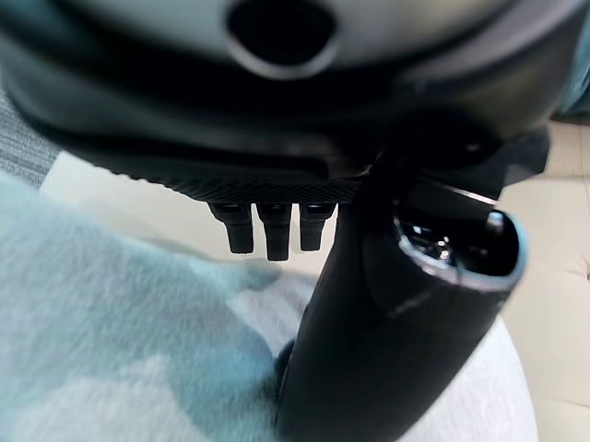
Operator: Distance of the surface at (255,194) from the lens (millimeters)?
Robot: roughly 79 mm
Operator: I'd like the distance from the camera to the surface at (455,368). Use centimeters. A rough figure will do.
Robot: roughly 7 cm
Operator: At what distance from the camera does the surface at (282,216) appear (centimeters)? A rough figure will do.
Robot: roughly 12 cm
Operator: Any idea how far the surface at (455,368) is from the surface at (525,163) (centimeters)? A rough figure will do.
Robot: roughly 5 cm
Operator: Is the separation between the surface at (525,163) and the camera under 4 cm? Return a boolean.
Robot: false
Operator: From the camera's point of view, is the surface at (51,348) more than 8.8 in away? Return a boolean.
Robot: false
